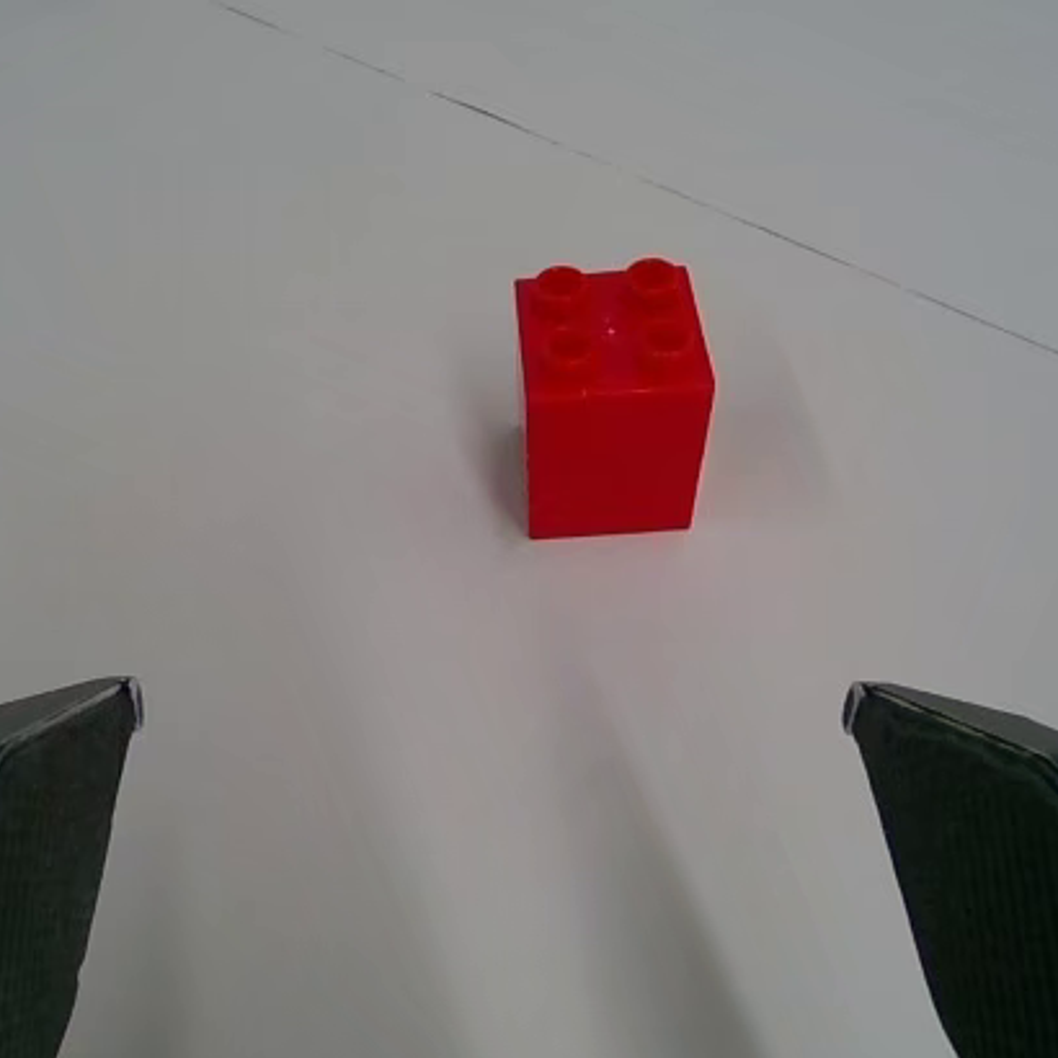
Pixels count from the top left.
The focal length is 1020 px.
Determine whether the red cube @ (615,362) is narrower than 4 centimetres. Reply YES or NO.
YES.
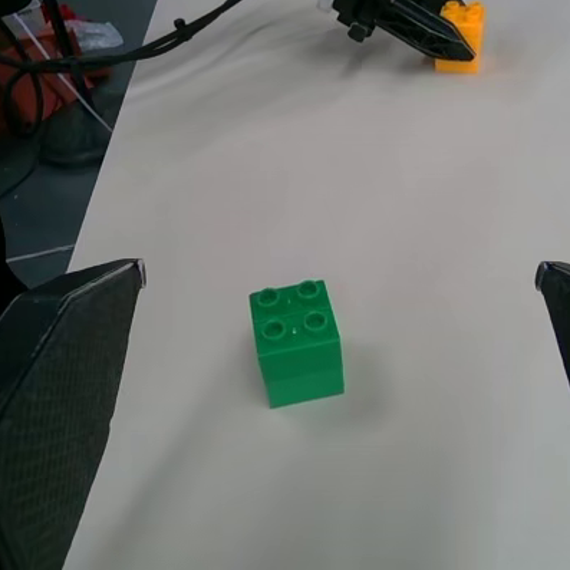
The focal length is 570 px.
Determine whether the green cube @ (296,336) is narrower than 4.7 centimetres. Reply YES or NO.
YES.
